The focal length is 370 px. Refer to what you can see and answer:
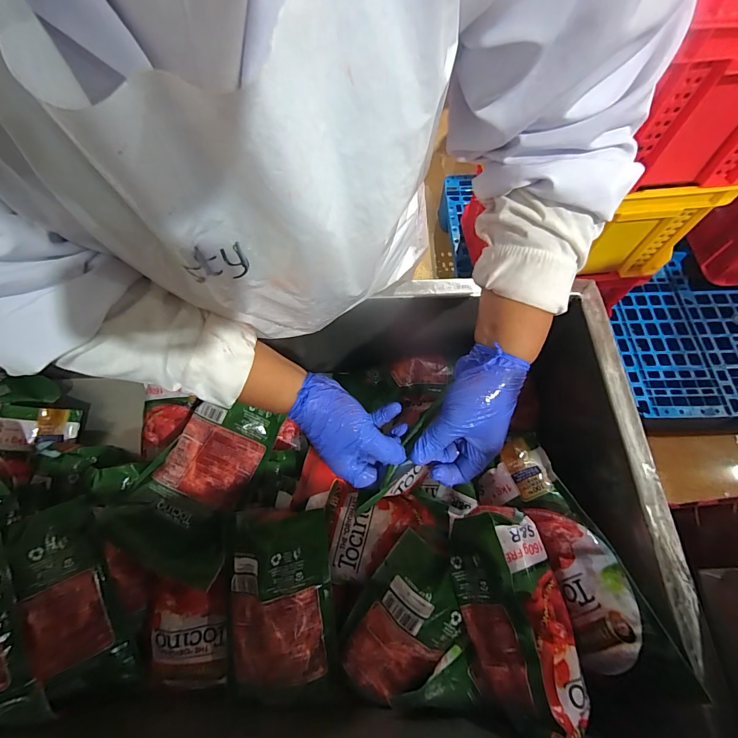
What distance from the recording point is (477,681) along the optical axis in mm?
398

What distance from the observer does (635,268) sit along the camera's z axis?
2.961 feet

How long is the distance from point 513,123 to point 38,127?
0.838 ft

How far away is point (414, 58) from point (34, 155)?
16.8 cm

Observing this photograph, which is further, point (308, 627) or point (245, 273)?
point (308, 627)

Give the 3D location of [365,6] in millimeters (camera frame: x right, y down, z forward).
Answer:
(-1, -132, 134)

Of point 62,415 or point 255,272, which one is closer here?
point 255,272

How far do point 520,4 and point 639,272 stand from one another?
946 mm

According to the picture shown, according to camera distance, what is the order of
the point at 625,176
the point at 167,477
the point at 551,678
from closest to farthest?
the point at 625,176 < the point at 551,678 < the point at 167,477

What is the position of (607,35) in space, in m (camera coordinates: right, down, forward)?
(0.125, -0.175, 0.193)

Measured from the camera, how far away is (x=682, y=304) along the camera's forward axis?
1.16 meters

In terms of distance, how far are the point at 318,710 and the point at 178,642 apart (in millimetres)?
191

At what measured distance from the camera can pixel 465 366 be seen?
334mm

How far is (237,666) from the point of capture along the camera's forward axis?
44.3cm

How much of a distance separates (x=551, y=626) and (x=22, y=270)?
0.51 metres

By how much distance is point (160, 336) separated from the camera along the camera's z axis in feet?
0.86

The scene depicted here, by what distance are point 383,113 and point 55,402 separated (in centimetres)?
72.9

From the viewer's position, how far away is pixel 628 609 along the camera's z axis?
352mm

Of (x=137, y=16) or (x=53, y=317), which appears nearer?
(x=137, y=16)

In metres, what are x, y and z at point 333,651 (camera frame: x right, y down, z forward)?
(-0.043, 0.339, 0.441)

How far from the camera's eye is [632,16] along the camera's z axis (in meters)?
0.19

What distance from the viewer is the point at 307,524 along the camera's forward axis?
17.78 inches

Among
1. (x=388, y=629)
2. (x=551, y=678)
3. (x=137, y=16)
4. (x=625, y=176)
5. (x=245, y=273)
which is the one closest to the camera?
(x=137, y=16)
